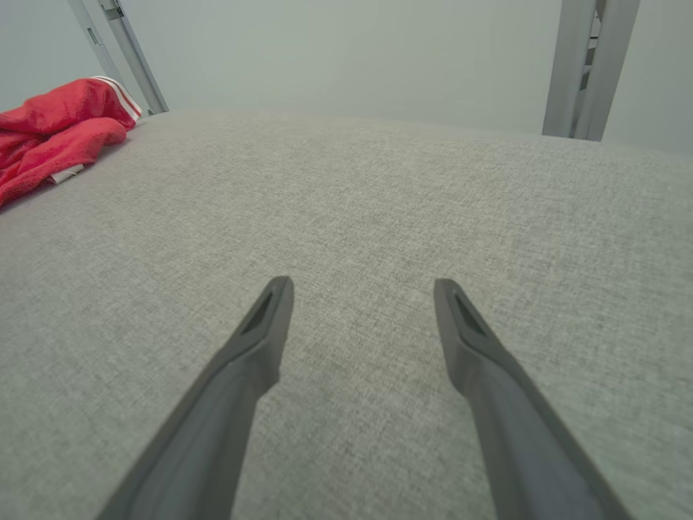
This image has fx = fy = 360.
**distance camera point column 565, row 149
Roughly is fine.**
0.21 m.

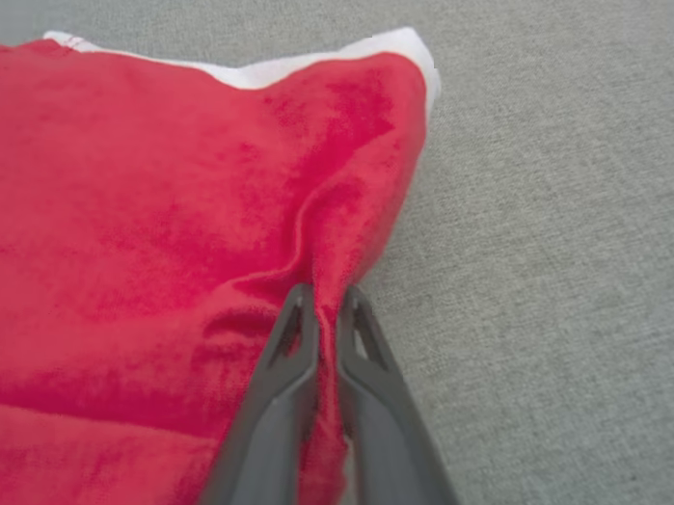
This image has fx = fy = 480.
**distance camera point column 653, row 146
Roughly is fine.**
0.16 m.

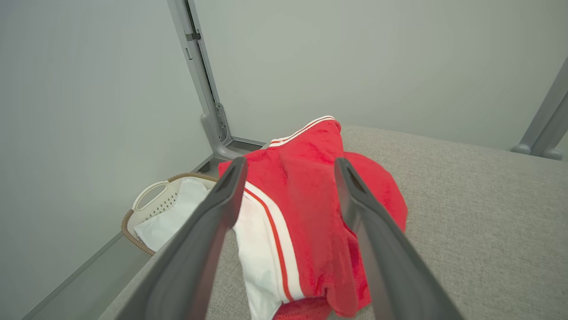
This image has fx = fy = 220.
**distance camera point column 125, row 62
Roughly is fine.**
0.52 m.

